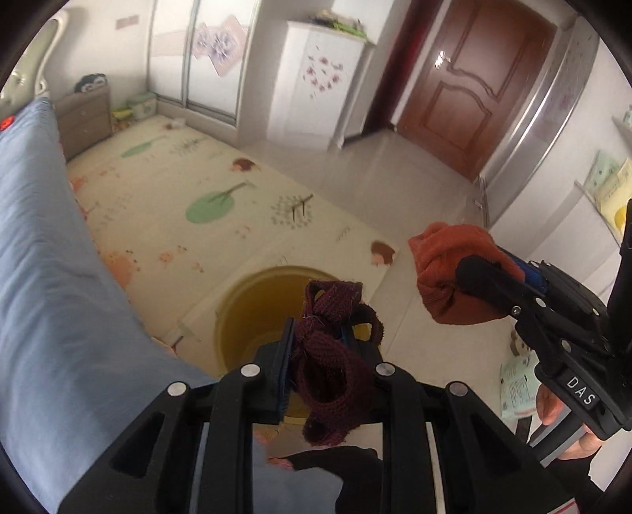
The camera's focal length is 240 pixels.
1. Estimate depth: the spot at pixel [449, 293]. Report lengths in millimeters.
117 millimeters
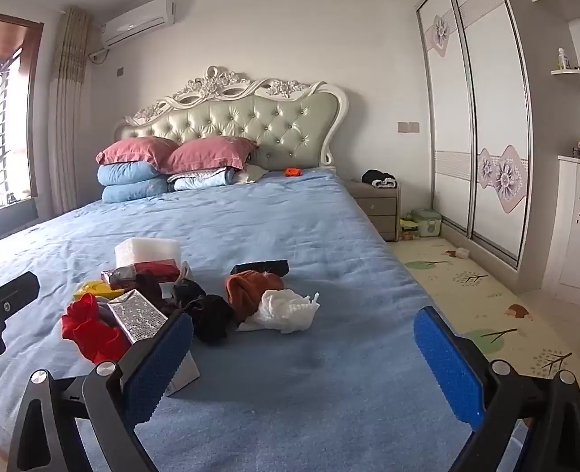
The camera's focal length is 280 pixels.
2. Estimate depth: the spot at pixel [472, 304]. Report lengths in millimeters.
1046 millimeters
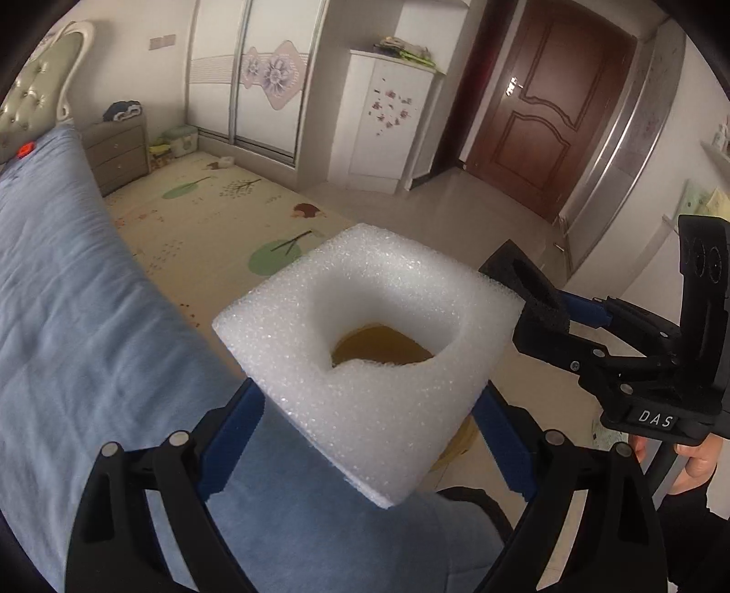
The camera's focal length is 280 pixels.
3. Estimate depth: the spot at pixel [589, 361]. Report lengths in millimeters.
97 millimeters
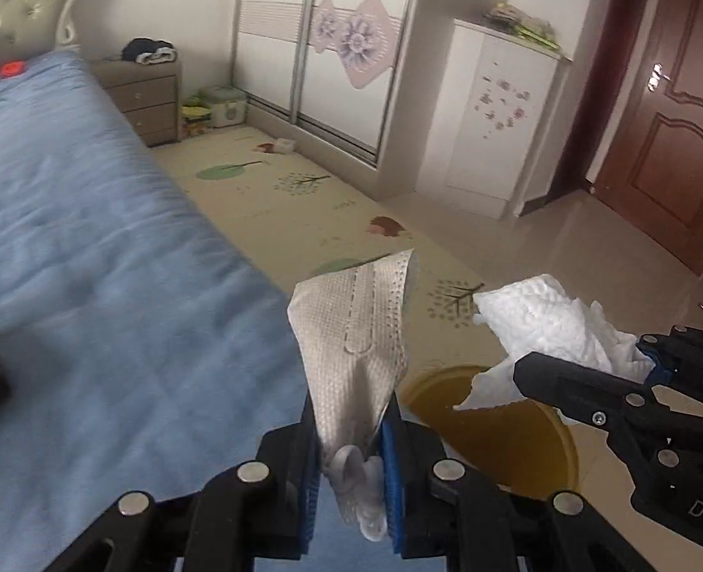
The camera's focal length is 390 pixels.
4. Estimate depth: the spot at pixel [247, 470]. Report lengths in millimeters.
76 millimeters
